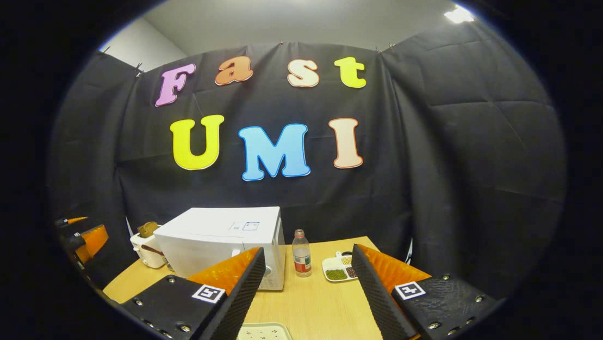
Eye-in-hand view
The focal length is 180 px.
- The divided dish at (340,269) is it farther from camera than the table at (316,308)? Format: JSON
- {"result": true}
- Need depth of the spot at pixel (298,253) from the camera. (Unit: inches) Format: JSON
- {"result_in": 19.5}
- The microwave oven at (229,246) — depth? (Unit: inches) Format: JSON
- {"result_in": 15.0}
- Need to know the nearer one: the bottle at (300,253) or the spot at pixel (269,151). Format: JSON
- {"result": "bottle at (300,253)"}
